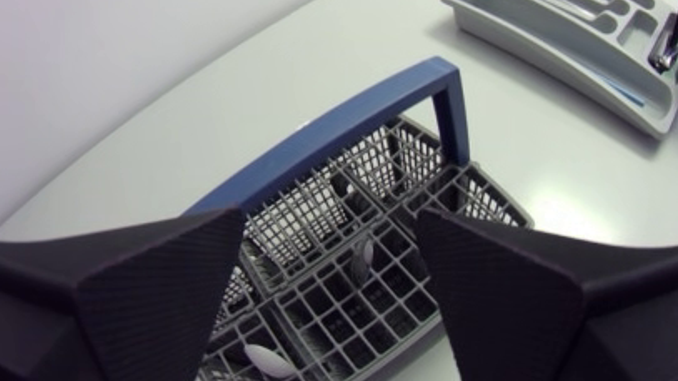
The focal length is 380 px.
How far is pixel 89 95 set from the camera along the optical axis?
512 mm

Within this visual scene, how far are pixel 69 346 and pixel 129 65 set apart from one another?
619 millimetres

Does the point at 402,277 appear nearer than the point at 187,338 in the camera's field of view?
No

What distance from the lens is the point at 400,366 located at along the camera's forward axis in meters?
0.287

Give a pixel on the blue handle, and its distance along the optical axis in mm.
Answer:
(310, 150), 154 mm

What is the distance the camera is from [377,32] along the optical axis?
54.0cm

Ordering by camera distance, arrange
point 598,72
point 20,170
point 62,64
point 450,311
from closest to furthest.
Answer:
point 450,311 < point 598,72 < point 62,64 < point 20,170

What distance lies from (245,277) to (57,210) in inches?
18.19

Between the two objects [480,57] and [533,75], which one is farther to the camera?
[480,57]

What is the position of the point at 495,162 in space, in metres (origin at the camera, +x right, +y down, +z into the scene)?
(0.166, -0.025, 0.376)

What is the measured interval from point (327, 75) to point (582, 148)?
348mm

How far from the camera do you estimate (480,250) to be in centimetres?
7.5

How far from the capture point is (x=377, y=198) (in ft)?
0.817

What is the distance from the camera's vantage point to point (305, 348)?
206 mm

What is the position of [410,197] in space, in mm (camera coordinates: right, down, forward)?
(46, 5, 243)

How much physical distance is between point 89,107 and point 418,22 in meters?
0.562

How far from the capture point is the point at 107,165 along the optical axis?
1.700ft

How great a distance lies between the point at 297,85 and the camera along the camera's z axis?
1.683ft
